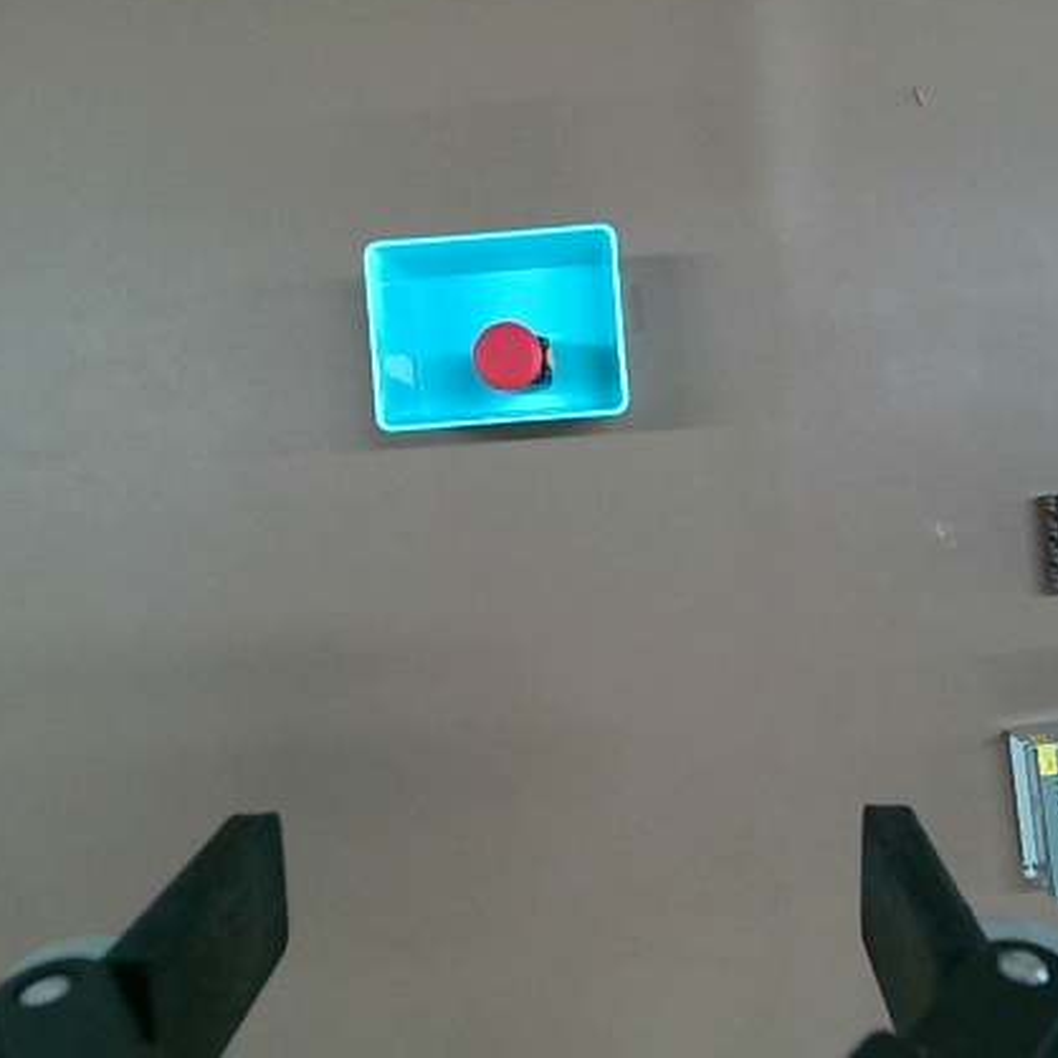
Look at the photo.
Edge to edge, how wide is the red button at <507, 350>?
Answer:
3.8 cm.
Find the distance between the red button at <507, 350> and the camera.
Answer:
54.3 cm.
